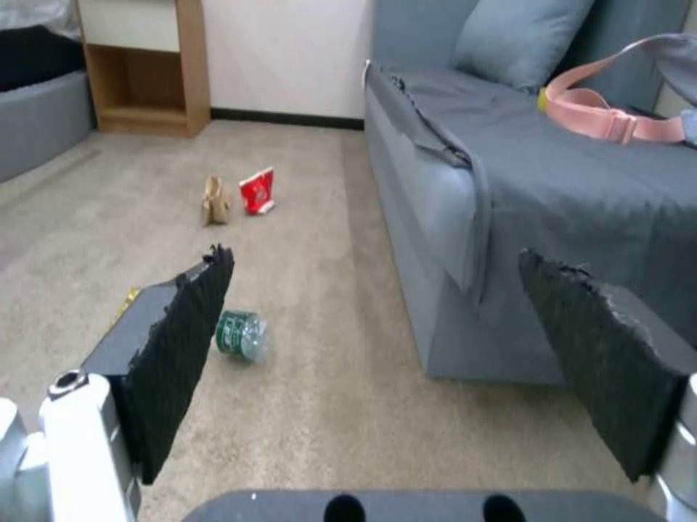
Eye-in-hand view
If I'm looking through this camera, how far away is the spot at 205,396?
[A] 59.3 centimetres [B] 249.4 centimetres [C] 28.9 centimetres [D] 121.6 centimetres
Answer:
A
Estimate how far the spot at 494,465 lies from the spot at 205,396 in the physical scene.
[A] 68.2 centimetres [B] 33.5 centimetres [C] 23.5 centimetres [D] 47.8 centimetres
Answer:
D
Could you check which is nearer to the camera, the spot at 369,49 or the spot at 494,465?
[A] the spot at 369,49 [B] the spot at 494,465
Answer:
B
